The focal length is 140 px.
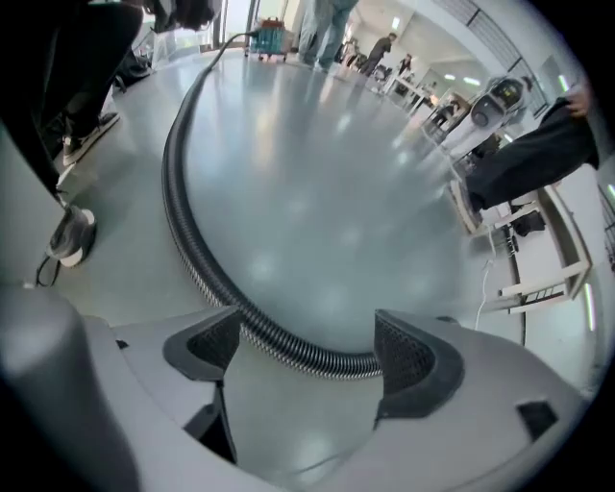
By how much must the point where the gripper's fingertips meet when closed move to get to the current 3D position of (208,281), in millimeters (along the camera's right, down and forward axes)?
(-132, 2, 74)

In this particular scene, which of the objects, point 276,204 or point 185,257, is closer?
point 185,257

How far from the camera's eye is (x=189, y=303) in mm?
161

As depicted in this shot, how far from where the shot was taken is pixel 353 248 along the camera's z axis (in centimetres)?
26.3

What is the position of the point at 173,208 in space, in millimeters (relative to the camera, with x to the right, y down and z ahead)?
(-227, -59, 195)

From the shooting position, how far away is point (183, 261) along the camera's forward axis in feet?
0.585

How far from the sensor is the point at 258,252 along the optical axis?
8.74 inches

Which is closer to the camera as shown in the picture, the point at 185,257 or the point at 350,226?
the point at 185,257

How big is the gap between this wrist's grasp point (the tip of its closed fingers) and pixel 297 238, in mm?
150

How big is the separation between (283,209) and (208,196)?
14.3cm

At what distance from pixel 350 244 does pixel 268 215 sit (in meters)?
0.156

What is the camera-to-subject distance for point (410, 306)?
250 millimetres

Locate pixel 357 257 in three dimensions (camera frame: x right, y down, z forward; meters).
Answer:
(0.096, 0.027, 0.260)

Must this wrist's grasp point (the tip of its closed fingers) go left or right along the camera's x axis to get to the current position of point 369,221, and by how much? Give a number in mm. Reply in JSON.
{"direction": "right", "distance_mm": 141}

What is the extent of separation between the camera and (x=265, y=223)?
0.238 meters

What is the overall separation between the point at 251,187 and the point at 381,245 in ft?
0.923

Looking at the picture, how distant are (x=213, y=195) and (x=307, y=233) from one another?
18.5 centimetres

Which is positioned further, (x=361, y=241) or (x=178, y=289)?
(x=361, y=241)

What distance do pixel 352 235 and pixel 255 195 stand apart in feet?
0.641

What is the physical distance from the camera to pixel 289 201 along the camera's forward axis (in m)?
0.257

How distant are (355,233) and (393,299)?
0.151 meters

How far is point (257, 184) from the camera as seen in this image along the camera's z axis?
9.96 inches

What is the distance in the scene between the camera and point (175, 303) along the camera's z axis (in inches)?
5.94

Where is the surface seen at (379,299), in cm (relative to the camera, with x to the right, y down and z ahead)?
(13.4, 10.4, 24.1)
